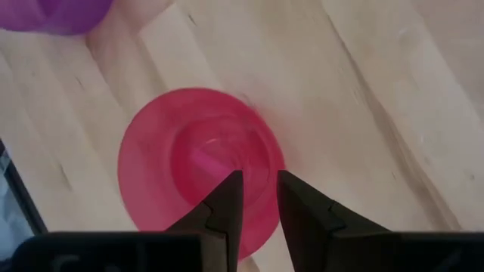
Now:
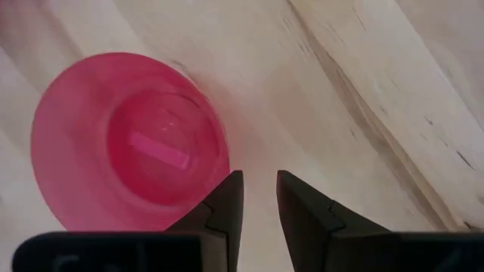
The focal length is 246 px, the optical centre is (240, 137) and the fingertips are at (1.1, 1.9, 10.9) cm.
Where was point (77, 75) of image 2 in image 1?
[158, 106]
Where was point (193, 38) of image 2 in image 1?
[259, 75]
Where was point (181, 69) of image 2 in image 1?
[244, 99]
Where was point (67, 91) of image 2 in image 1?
[148, 117]
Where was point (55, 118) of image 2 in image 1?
[137, 137]
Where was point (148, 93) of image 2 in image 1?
[212, 118]
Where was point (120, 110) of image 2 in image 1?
[184, 132]
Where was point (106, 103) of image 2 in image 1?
[175, 126]
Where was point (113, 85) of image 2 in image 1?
[183, 113]
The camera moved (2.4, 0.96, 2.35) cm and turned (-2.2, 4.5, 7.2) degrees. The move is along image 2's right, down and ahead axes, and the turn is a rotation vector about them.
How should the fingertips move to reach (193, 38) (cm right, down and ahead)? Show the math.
In image 1: (259, 75)
Lens distortion: small
With the camera's turn undone = (259, 75) rotated by (2.2, -4.5, -7.2) degrees = (231, 64)
Disparity in x = 231 - 193 = 38 px
Pixels from centre = 231 - 240 = -9 px
Depth = (focal length · move right - pixels from centre · move ahead) / disparity = (246 · 2.4 - (-9) · 2.35) / 38 = (590.4 - (-21.15)) / 38 = 611.55 / 38 = 16.1 cm
Right of the camera = (x - centre x) · depth / focal length = (193 - 240) · 16.1 / 246 = -3.1 cm
Down from the camera = (y - centre y) · depth / focal length = (38 - 137) · 16.1 / 246 = -6.5 cm
Offset = (right, down, depth) - fingertips = (-3.1, -6.5, 16.1) - (1.1, 1.9, 10.9) = (-4.2, -8.4, 5.2) cm
If I closed now, would that point be between the fingertips? no
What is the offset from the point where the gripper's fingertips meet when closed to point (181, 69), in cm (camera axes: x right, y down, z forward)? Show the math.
In image 1: (244, 99)
Lens distortion: small
With the camera's turn undone = (244, 99) rotated by (2.2, -4.5, -7.2) degrees = (219, 90)
Disparity in x = 219 - 181 = 38 px
Pixels from centre = 219 - 240 = -21 px
Depth = (focal length · move right - pixels from centre · move ahead) / disparity = (246 · 2.4 - (-21) · 2.35) / 38 = (590.4 - (-49.35)) / 38 = 639.75 / 38 = 16.8 cm
Right of the camera = (x - centre x) · depth / focal length = (181 - 240) · 16.8 / 246 = -4.0 cm
Down from the camera = (y - centre y) · depth / focal length = (69 - 137) · 16.8 / 246 = -4.6 cm
Offset = (right, down, depth) - fingertips = (-4.0, -4.6, 16.8) - (1.1, 1.9, 10.9) = (-5.1, -6.5, 5.9) cm
If I closed now, would that point be between the fingertips? no
